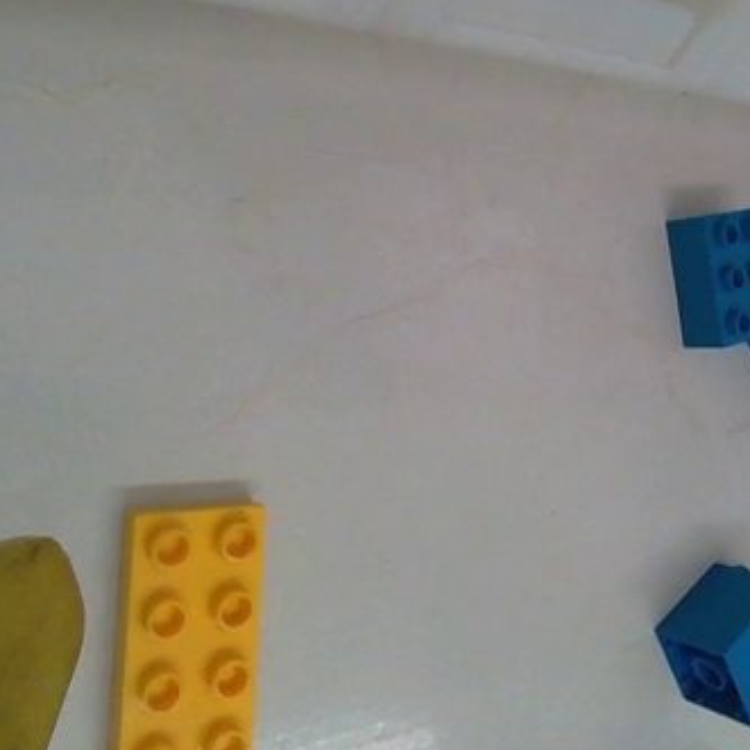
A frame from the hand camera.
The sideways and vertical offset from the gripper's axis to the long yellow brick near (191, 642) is 7.6 cm to the left and 10.1 cm down.
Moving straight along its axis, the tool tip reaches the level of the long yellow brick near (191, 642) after 7.8 cm.
